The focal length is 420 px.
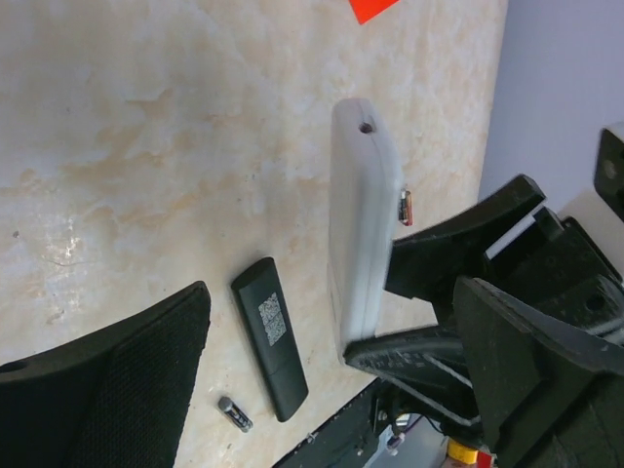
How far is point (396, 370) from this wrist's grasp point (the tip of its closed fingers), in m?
0.08

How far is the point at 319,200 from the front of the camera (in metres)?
0.36

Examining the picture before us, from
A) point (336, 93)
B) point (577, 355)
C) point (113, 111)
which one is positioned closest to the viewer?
point (577, 355)

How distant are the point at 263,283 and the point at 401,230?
0.25m

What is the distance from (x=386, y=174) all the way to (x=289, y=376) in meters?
0.26

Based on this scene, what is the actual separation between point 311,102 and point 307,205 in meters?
0.08

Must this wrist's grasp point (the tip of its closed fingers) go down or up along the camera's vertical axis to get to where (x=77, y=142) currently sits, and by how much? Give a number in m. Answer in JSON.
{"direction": "up", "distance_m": 0.061}

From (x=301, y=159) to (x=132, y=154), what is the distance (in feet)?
0.46

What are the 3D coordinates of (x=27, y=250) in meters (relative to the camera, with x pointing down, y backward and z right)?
(0.007, -0.193, -0.126)

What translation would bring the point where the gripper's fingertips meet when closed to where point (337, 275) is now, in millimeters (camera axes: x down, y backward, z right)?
(-1, -33, 2)

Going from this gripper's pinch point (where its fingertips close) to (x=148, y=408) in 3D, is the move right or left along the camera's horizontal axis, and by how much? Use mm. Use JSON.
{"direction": "left", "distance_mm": 47}

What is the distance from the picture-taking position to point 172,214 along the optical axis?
0.25 m

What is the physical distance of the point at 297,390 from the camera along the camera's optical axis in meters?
0.37

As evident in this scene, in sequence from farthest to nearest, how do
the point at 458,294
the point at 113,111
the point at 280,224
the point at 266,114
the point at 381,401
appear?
the point at 381,401 > the point at 280,224 > the point at 266,114 > the point at 113,111 > the point at 458,294

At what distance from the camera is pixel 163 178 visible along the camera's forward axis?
0.784 feet

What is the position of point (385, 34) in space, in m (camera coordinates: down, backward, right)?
(-0.188, -0.391, 0.069)

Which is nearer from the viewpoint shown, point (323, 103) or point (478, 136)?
point (323, 103)

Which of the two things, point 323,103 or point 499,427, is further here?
point 323,103

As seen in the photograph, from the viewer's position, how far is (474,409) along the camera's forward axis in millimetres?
210

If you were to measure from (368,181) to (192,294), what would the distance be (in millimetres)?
64

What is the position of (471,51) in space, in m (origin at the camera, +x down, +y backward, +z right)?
(-0.258, -0.578, 0.225)

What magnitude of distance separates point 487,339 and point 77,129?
0.19 m

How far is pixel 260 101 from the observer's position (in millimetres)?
285

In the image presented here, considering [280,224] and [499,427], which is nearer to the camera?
[499,427]

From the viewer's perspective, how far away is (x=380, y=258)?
156 mm

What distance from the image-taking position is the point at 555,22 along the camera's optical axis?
0.68 meters

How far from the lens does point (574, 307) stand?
17.9 cm
